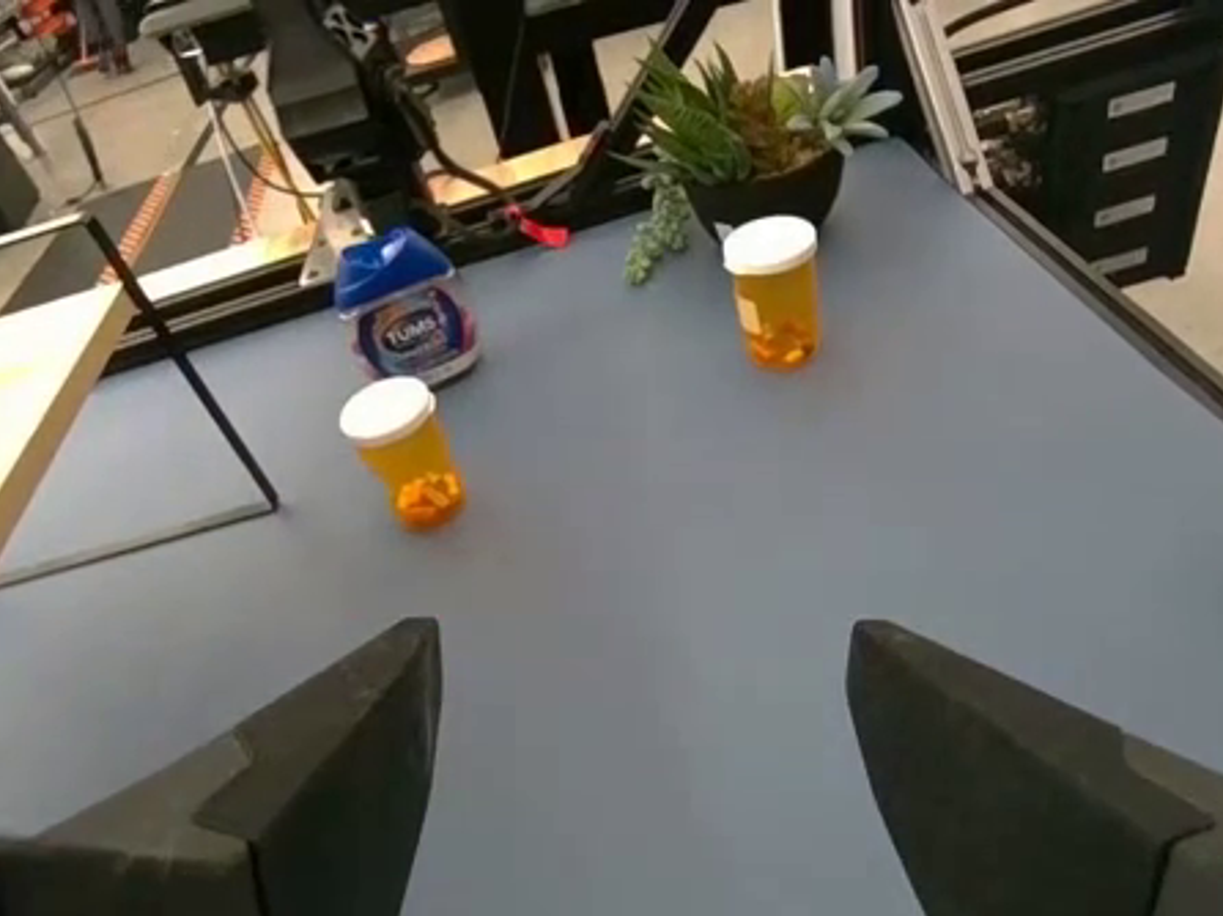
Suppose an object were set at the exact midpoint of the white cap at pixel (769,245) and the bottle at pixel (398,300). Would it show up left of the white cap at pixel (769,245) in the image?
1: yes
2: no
1: yes
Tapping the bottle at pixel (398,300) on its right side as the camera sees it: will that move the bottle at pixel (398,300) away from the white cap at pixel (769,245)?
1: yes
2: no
1: yes
